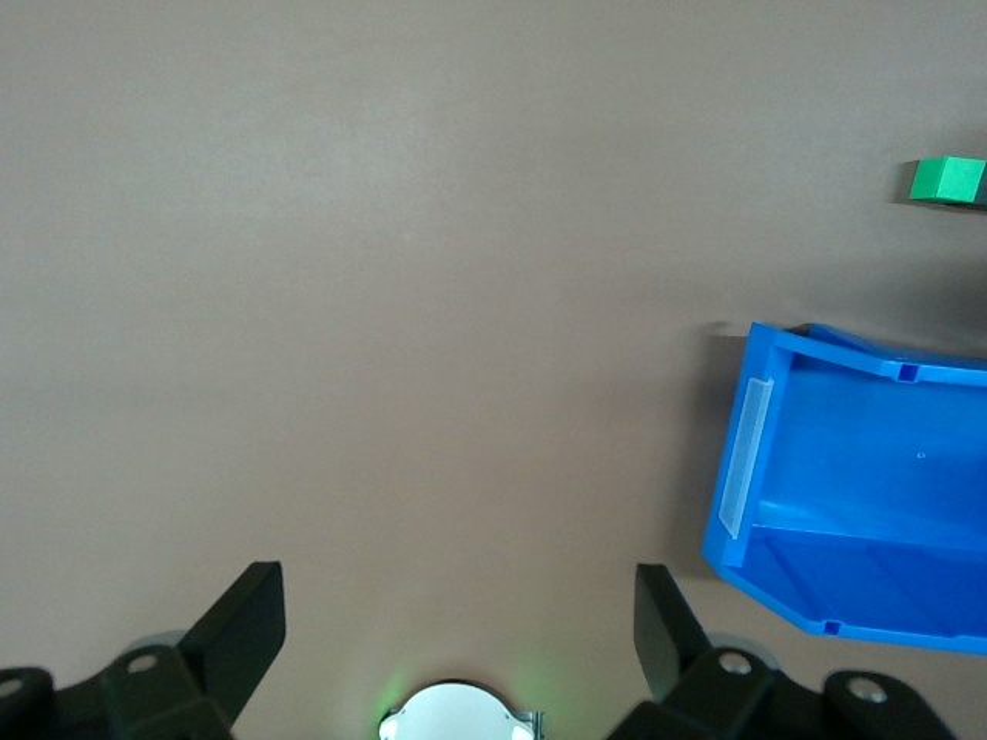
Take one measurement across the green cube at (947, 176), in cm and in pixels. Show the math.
Physical span ≈ 3.8 cm
Edge pixels: (947, 156), (947, 202)
Span in the image = 202 − 156 = 46 px
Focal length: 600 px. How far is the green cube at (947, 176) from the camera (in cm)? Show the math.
Depth = focal length × physical span / span in the image = 600 × 3.8 / 46 = 49.6 cm
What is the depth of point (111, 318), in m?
0.62
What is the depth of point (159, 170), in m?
0.58
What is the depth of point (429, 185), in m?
0.56
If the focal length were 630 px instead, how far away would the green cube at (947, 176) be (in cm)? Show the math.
Depth = focal length × physical span / span in the image = 630 × 3.8 / 46 = 52.0 cm
